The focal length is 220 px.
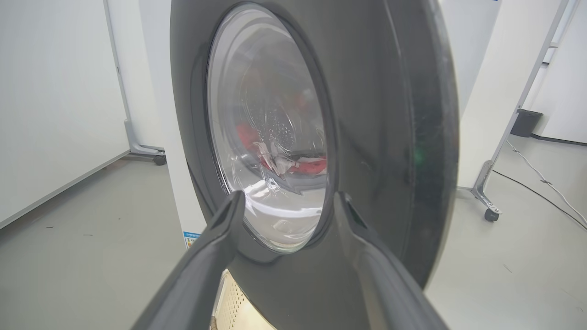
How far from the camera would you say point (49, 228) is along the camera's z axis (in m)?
0.553

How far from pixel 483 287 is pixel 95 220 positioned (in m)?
1.128

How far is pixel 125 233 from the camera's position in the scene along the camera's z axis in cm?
60.2

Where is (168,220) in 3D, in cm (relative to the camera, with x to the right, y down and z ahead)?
(-39.3, 14.6, 68.6)

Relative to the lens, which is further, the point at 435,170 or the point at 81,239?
the point at 81,239

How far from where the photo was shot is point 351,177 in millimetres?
119

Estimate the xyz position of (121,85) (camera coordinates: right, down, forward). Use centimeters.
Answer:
(-75.1, -38.7, 93.8)

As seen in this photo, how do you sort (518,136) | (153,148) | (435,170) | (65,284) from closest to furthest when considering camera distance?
(435,170), (65,284), (153,148), (518,136)

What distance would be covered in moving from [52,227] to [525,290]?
1.319m

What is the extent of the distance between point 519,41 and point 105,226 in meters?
1.420

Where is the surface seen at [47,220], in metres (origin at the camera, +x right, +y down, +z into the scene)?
(-0.679, 0.128, 0.575)

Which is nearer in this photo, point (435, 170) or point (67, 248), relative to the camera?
point (435, 170)

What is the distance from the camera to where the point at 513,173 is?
4.258ft

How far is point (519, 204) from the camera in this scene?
99.8 centimetres

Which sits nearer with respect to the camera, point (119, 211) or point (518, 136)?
point (119, 211)

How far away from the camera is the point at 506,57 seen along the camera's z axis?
0.727 meters

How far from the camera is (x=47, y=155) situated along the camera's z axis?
2.276 ft

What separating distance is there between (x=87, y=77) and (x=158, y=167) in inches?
16.42

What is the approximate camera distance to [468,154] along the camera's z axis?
0.907 m

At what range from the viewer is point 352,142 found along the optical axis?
11.2 cm

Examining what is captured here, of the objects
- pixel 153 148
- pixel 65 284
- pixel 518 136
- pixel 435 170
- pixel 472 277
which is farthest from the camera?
pixel 518 136

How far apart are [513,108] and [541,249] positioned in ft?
1.705

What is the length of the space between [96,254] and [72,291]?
9.8cm
